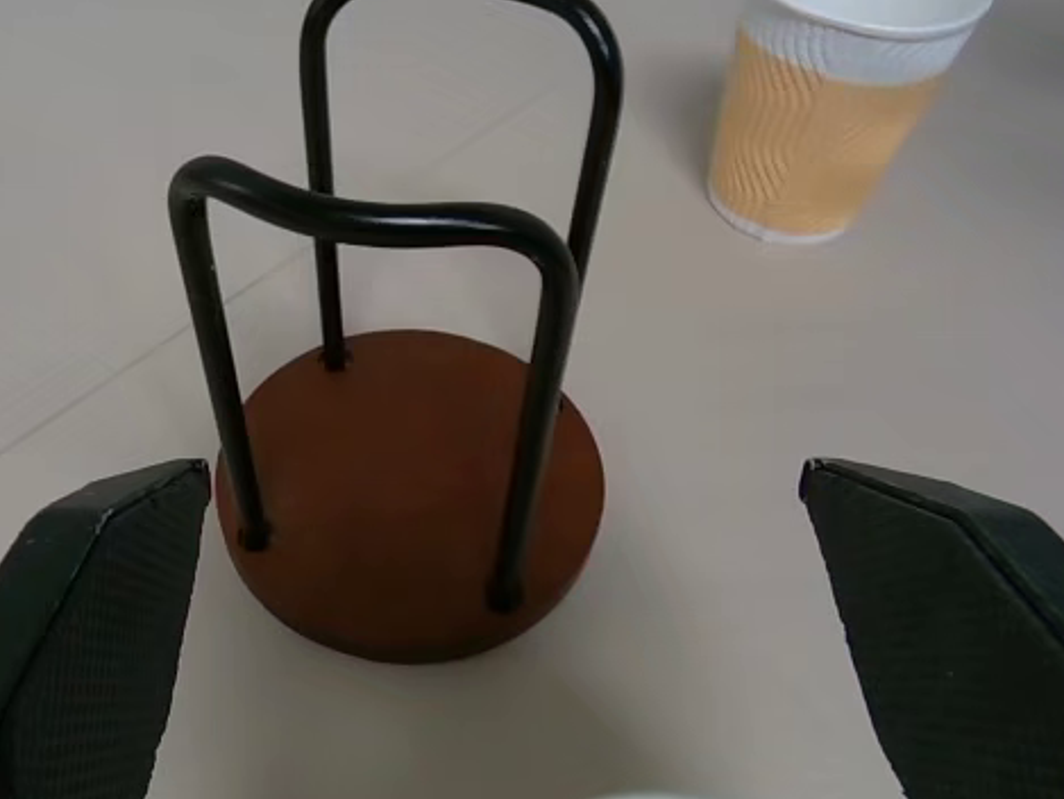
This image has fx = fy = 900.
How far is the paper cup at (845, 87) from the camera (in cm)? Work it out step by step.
Physical size: about 5.9 cm
Opposite edges: (732, 67), (929, 103)
Size in the image = sqrt((929 - 732)^2 + (103 - 67)^2) = 200 px
Distance = focal length * physical size / size in the image = 900 * 5.9 / 200 = 26.6 cm
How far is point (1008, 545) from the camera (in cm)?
7.2
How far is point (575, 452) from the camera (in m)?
0.25
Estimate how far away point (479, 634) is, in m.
0.21
